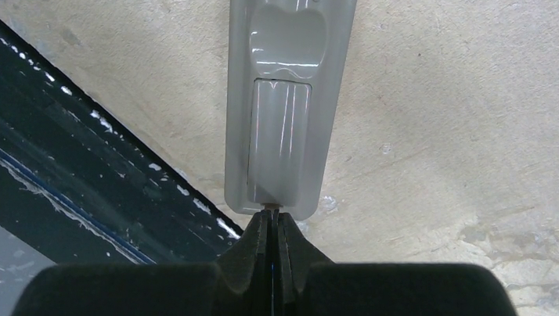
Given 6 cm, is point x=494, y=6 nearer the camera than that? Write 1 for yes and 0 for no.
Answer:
0
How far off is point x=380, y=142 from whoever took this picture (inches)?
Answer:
The camera is separated from point x=380, y=142 by 6.8 in.
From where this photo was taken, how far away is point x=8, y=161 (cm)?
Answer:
The distance between the lens and point x=8, y=161 is 18.8 cm.
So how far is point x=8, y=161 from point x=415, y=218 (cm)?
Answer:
Straight-line distance, point x=8, y=161 to point x=415, y=218: 23.3 cm.
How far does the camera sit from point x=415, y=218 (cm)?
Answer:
The camera sees point x=415, y=218 at a depth of 19.6 cm.
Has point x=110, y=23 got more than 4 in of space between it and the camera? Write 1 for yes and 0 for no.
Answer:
1
